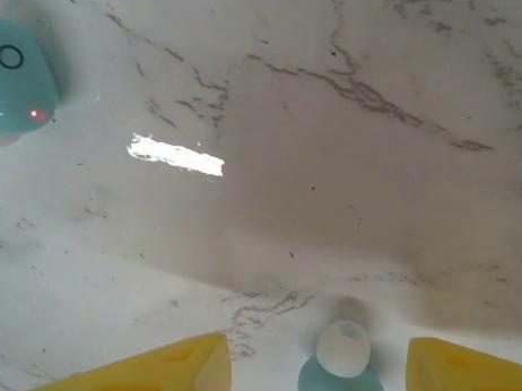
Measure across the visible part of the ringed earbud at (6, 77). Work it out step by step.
Real span ~ 2.0 cm
Opposite edges: (6, 19), (6, 132)
Apparent span = 132 - 19 = 113 px
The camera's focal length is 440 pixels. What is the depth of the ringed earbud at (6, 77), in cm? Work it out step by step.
Depth = focal length * real span / apparent span = 440 * 2.0 / 113 = 7.8 cm
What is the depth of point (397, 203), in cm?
8.9
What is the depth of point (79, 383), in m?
0.068
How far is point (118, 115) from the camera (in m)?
0.091
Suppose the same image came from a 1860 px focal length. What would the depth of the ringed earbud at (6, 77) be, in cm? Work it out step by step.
Depth = focal length * real span / apparent span = 1860 * 2.0 / 113 = 32.9 cm
